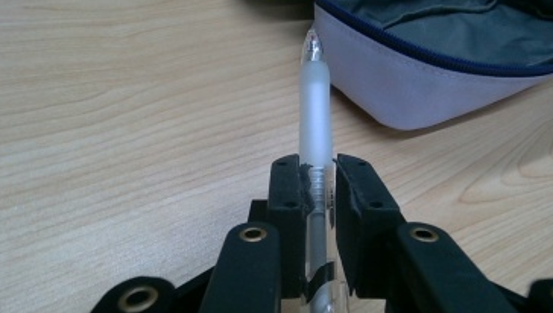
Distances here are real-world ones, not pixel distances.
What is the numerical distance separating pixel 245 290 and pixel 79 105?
15.5 centimetres

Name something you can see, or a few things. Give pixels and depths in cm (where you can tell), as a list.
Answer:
- case (420, 88): 15.0 cm
- pen (315, 102)

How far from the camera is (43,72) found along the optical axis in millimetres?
181

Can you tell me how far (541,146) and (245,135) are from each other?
0.565ft

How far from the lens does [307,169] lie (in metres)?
0.10

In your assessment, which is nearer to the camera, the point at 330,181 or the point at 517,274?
the point at 330,181

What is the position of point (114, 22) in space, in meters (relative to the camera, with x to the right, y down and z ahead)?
(-0.105, -0.087, 0.218)

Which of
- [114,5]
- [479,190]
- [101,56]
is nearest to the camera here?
[479,190]

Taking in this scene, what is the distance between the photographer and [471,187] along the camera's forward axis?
163mm

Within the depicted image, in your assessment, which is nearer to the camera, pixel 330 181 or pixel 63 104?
pixel 330 181

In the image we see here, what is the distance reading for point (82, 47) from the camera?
0.649ft

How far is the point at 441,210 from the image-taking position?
0.500 ft

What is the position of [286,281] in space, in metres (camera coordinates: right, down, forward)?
(0.002, 0.031, 0.080)

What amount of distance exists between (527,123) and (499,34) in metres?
0.09

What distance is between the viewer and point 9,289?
0.372 ft

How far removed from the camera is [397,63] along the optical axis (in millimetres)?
149

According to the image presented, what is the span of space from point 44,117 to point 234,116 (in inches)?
3.58

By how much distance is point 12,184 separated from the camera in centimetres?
13.8
